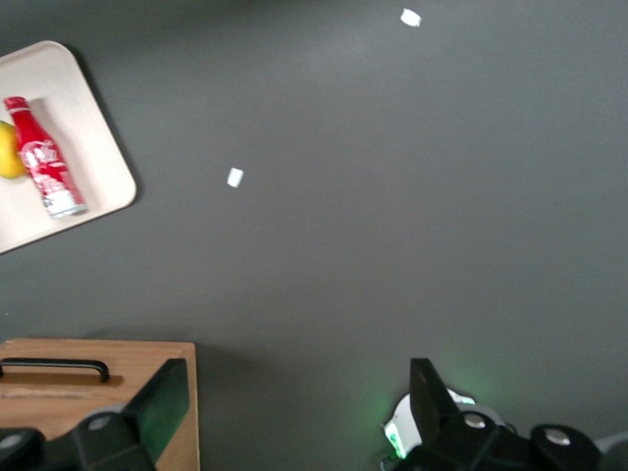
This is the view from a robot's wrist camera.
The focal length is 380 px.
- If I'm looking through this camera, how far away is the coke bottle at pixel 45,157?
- 581 millimetres
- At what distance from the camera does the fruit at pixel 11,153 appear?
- 581 millimetres
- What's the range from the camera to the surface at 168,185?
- 635 millimetres
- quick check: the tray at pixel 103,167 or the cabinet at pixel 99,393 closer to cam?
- The cabinet
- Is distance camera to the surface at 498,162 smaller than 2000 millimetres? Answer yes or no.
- Yes
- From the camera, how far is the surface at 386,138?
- 632 millimetres
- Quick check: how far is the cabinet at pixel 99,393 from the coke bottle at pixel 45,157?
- 367 millimetres
